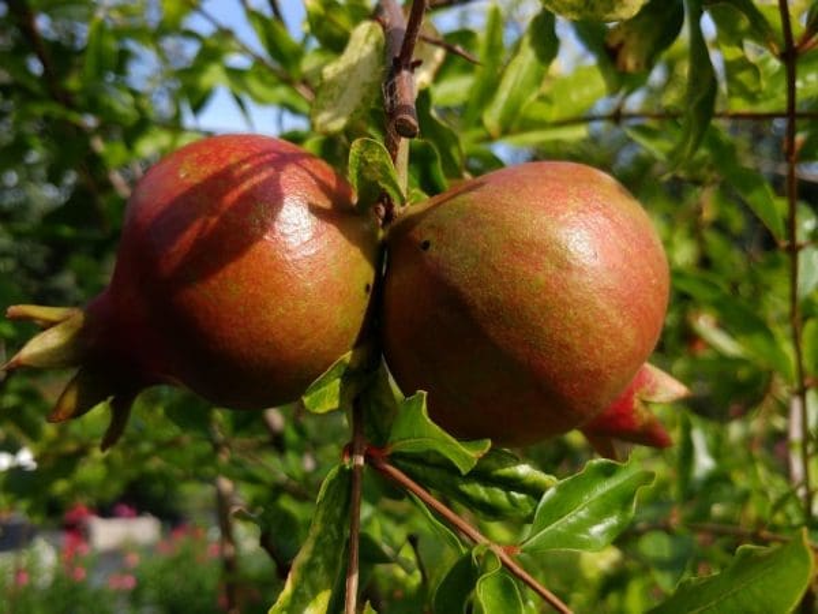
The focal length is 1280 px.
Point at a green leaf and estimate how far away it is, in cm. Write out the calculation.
Pixel: (486, 483)
Endpoints: (396, 464), (543, 493)
Span in pixels = √((543 − 396)² + (493 − 464)²) = 150 px
Actual span ≈ 4.1 cm
Depth = focal length × actual span / span in pixels = 1280 × 4.1 / 150 = 35.0 cm
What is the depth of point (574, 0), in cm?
33.6
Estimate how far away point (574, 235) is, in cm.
32.9
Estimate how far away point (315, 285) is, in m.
0.334
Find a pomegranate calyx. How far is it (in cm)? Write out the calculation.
Pixel: (635, 412)
Endpoints: (595, 448), (674, 378)
Span in pixels = √((674 − 595)² + (448 − 378)²) = 106 px
Actual span ≈ 3.2 cm
Depth = focal length × actual span / span in pixels = 1280 × 3.2 / 106 = 38.6 cm
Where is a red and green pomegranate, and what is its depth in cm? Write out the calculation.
Pixel: (529, 304)
Endpoints: (387, 242), (682, 386)
Span in pixels = √((682 − 387)² + (386 − 242)²) = 328 px
Actual span ≈ 8.5 cm
Depth = focal length × actual span / span in pixels = 1280 × 8.5 / 328 = 33.2 cm
